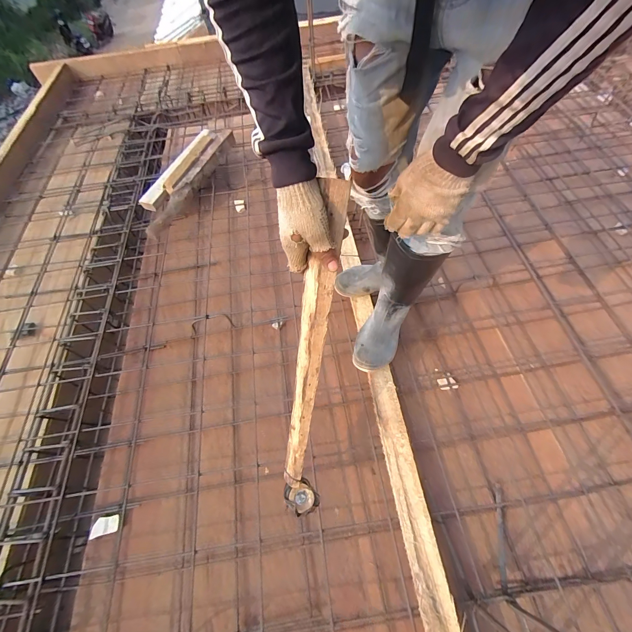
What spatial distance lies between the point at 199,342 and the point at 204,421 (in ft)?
0.886

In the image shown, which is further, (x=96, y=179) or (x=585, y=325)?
(x=96, y=179)

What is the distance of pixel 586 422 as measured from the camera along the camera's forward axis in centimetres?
84.7

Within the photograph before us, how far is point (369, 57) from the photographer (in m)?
0.452

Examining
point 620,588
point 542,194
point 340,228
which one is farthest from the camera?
point 542,194

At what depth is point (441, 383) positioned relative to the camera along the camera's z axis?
0.902 metres

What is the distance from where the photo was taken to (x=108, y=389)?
98.6 centimetres

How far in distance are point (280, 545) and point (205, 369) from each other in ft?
1.667

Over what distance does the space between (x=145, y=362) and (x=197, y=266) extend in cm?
41.4

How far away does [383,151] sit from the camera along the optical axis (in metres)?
0.538

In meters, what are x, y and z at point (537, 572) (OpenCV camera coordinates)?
(0.488, 0.565, 0.672)

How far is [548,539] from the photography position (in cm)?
71.2

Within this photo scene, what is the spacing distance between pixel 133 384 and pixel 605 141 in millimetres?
2240

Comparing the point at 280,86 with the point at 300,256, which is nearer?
the point at 280,86

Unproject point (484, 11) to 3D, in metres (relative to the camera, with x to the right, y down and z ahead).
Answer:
(0.205, -0.370, 0.372)

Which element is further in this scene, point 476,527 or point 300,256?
point 476,527

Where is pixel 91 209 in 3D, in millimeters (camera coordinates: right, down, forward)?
(-1015, -482, 1381)

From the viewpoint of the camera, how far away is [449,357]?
96.1 centimetres

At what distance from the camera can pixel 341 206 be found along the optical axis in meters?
0.434

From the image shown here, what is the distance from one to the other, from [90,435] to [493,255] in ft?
4.628

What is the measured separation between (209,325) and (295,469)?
61.4cm

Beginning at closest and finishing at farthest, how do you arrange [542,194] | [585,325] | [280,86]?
[280,86] → [585,325] → [542,194]

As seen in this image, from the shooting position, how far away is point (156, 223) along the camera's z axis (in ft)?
3.988
